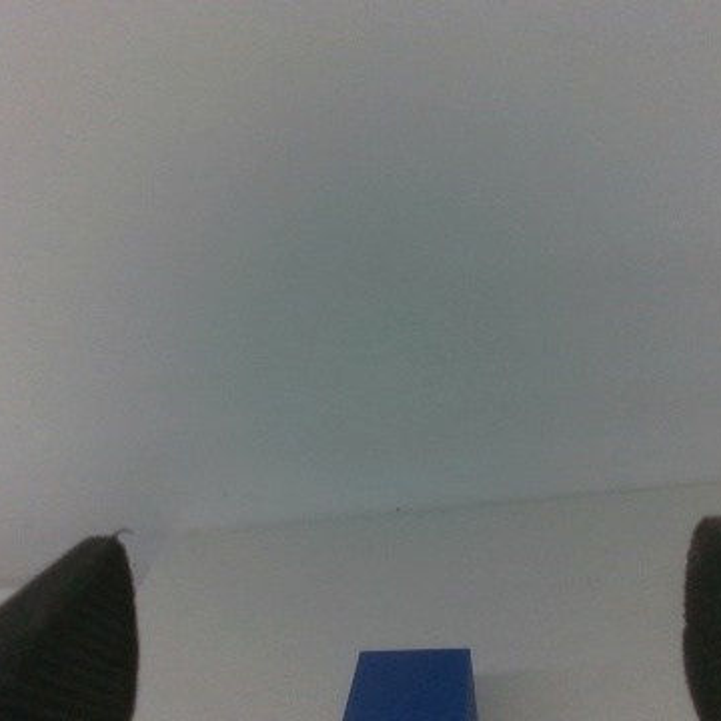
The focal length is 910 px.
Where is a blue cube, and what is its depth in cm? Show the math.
Position in the image: (415, 683)
Edge pixels: (351, 684), (473, 684)
Apparent span = 473 − 351 = 122 px
True span ≈ 5.2 cm
Depth = focal length × true span ÷ apparent span = 910 × 5.2 ÷ 122 = 38.8 cm
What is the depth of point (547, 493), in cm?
65.4
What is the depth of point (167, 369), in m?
0.630
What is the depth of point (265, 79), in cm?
56.6
